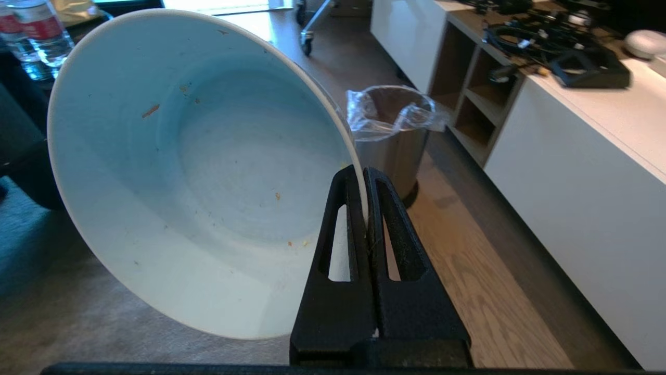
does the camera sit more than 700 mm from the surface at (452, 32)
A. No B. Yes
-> B
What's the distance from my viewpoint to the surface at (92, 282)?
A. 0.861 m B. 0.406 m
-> A
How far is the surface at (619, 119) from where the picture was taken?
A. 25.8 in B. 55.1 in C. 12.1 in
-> A
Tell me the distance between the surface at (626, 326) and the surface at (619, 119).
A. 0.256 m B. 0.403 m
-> B
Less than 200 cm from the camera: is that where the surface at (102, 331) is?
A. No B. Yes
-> B
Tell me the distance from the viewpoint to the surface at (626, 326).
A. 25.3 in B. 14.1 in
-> A
